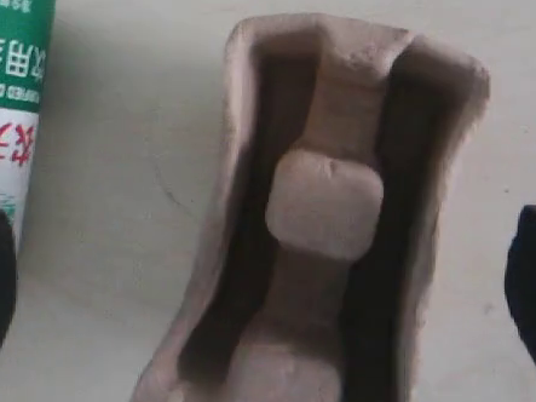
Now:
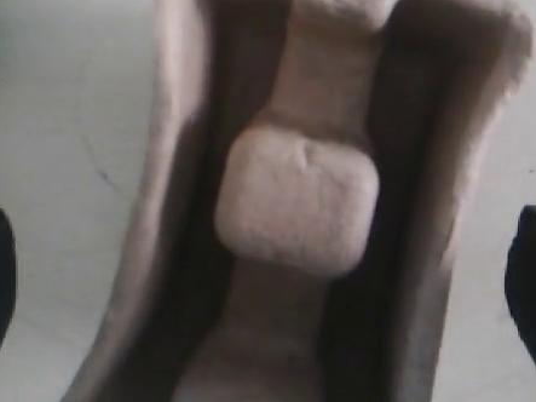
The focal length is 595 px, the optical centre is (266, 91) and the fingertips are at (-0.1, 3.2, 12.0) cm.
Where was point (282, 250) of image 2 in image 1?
[314, 239]
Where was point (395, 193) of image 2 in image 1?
[396, 203]
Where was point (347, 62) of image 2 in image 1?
[360, 102]
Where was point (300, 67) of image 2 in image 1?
[326, 106]
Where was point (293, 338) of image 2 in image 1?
[321, 316]
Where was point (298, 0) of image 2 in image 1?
[325, 57]
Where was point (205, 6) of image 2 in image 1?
[257, 61]
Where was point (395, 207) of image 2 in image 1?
[397, 214]
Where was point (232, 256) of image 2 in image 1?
[277, 246]
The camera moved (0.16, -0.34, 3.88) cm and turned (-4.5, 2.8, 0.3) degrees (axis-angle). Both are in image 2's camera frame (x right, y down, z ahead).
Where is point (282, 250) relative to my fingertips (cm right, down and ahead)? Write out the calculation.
Match in image 1: (314, 239)
Lens distortion: small
Without the rotation = (314, 239) rotated by (4.5, -2.8, -0.3) degrees = (285, 190)
Disparity in y = 190 − 250 = -60 px
Pixels from centre = 190 − 91 = 99 px
Depth = (focal length × move down − pixels from centre × move ahead) / disparity = (595 × (-0.34) − 99 × 3.88) / (-60) = (-202.3 − 384.12) / (-60) = -586.42 / (-60) = 9.8 cm
Right of the camera = (x − centre x) × depth / focal length = (282 − 266) × 9.8 / 595 = 0.3 cm
Down from the camera = (y − centre y) × depth / focal length = (250 − 91) × 9.8 / 595 = 2.6 cm
Offset = (right, down, depth) − fingertips = (0.3, 2.6, 9.8) − (-0.1, 3.2, 12.0) = (0.4, -0.6, -2.2) cm
Would closing now pinch that exact spot? maybe
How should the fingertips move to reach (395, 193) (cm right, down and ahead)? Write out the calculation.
Match in image 1: (396, 203)
Lens distortion: small
Without the rotation = (396, 203) rotated by (4.5, -2.8, -0.3) degrees = (365, 154)
Disparity in y = 154 − 193 = -39 px
Pixels from centre = 154 − 91 = 63 px
Depth = (focal length × move down − pixels from centre × move ahead) / disparity = (595 × (-0.34) − 63 × 3.88) / (-39) = (-202.3 − 244.44) / (-39) = -446.74 / (-39) = 11.5 cm
Right of the camera = (x − centre x) × depth / focal length = (395 − 266) × 11.5 / 595 = 2.5 cm
Down from the camera = (y − centre y) × depth / focal length = (193 − 91) × 11.5 / 595 = 2.0 cm
Offset = (right, down, depth) − fingertips = (2.5, 2.0, 11.5) − (-0.1, 3.2, 12.0) = (2.6, -1.2, -0.5) cm
Would closing now pinch that exact spot? maybe
